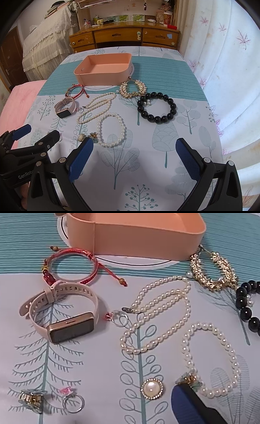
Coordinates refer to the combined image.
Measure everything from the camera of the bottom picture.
In camera coordinates, the spot at pixel 7,293 has a depth of 8.6 inches.
In camera coordinates, the spot at pixel 68,265 has a depth of 9.9 inches.
In camera coordinates, the spot at pixel 170,331 has a depth of 8.7 inches.
In camera coordinates, the spot at pixel 151,274 has a depth of 10.3 inches.
In camera coordinates, the spot at pixel 13,383 has a depth of 6.7 inches.
In camera coordinates, the spot at pixel 165,255 has a depth of 10.8 inches.
